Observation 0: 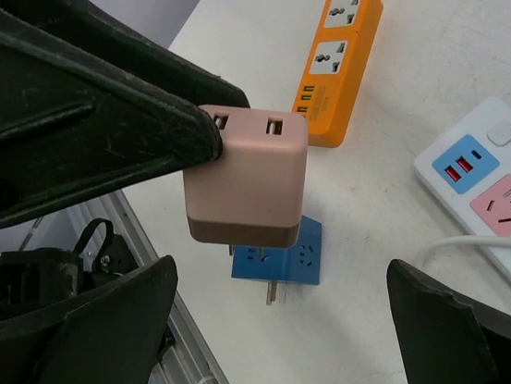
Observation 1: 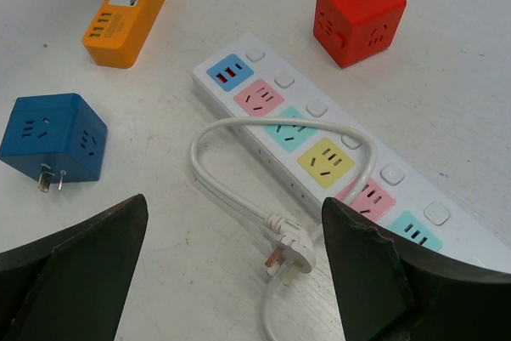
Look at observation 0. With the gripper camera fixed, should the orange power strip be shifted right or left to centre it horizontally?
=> left
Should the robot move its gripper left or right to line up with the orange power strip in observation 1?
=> left
